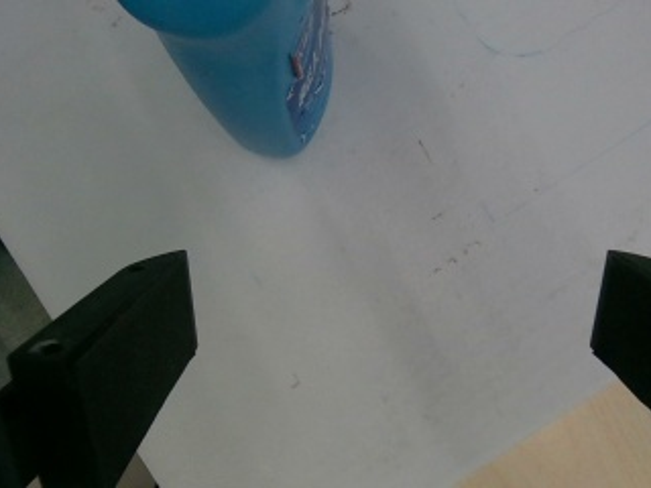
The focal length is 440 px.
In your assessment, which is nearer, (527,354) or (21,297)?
(527,354)

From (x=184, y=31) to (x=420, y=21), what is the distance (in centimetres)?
19.2

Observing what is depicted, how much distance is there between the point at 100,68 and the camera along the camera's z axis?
26.4 cm

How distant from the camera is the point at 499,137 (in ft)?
0.846

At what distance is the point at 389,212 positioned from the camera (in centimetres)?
26.0

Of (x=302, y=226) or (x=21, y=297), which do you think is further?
(x=21, y=297)

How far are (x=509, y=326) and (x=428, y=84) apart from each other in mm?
152

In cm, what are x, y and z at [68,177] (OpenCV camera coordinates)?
(-14.9, -3.8, 26.5)

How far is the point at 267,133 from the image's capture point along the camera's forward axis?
19.9cm

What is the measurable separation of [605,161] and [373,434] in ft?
0.706

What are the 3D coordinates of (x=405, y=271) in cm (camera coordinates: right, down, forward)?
(4.8, 1.6, 25.9)

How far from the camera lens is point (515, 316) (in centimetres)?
25.8

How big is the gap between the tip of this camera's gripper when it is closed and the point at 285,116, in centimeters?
10.1

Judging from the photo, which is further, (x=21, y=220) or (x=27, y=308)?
(x=27, y=308)

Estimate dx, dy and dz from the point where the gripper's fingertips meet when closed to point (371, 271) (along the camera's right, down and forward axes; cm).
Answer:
(1.1, 1.0, 14.8)

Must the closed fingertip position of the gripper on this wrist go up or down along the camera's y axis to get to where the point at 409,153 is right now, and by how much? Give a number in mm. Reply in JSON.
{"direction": "up", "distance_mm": 60}

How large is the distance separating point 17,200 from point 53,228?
0.087ft

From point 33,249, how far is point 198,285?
9.7cm

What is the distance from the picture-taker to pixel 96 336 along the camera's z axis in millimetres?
67

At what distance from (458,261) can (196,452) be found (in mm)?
191

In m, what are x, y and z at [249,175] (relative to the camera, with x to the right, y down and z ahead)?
(-0.044, -0.040, 0.262)

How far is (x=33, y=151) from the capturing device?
0.265 m

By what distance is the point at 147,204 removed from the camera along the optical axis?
26.4cm

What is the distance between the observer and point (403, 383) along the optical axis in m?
0.260

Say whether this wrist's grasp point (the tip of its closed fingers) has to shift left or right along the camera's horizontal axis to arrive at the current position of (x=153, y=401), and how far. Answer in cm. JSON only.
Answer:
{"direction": "left", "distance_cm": 4.7}
